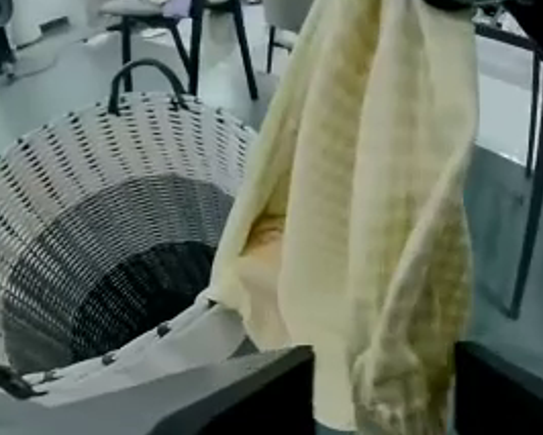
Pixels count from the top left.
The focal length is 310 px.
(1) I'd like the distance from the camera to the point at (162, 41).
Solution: Approx. 206.7 centimeters.
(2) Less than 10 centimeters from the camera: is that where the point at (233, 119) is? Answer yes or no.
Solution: No.
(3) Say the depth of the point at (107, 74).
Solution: Approx. 170.4 centimeters.
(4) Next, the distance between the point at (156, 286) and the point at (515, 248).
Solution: Approx. 88.4 centimeters.
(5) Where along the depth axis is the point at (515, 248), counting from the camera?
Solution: Approx. 66.3 centimeters.
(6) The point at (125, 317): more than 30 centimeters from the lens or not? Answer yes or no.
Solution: Yes.
